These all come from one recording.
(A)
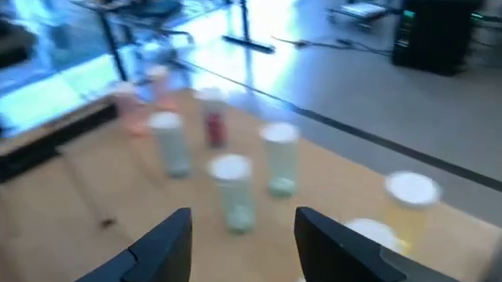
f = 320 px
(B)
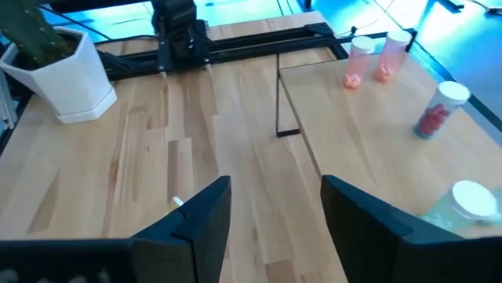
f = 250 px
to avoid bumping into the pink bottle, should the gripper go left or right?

Left.

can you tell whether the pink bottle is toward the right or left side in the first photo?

Left.

